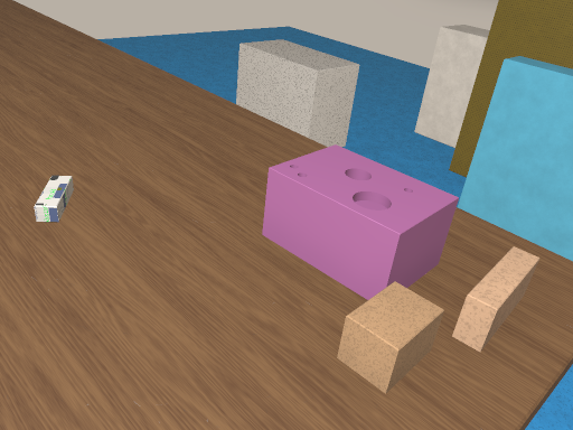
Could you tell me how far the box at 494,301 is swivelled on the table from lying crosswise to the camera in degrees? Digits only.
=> 49
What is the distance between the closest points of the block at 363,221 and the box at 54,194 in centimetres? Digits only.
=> 19.6
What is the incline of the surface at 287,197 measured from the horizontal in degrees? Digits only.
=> 90
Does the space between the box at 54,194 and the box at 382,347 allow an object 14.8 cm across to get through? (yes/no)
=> Yes
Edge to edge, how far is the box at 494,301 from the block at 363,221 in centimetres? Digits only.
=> 5.5
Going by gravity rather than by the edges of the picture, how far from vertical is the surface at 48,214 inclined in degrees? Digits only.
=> 0
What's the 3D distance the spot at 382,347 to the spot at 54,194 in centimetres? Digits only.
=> 35.1
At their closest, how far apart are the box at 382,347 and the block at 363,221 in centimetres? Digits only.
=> 1.7
